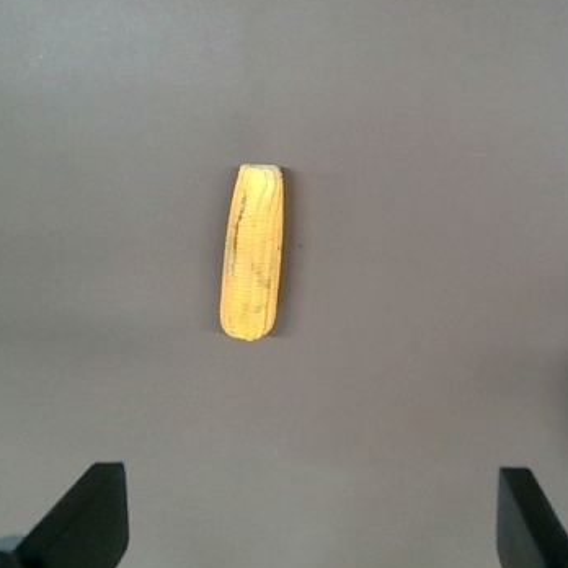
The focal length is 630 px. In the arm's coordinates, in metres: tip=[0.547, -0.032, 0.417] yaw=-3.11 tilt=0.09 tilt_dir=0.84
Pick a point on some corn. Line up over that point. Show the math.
Corn: pixel (255, 213)
Where the gripper would land: (371, 235)
Gap right in the picture ≈ -0.097 m
Gap up in the picture ≈ 0.026 m
Picture right, in the arm's axes = (cos(yaw), sin(yaw)) = (cos(-3.11), sin(-3.11)) = (-1.000, -0.032)
Picture up, in the arm's axes = (-sin(yaw), cos(yaw)) = (0.032, -1.000)
Move = gap right · picture right + gap up · picture up = -0.097 · (-1.000, -0.032) + 0.026 · (0.032, -1.000) = (0.098, -0.023) m
New position = tip + move = (0.547, -0.032) + (0.098, -0.023) = (0.645, -0.055) m
Length of the move = √(0.098² + (-0.023)²) = 0.101 m
Lined up already (within 0.02 m)? 0.101 ≥ 0.02, so no
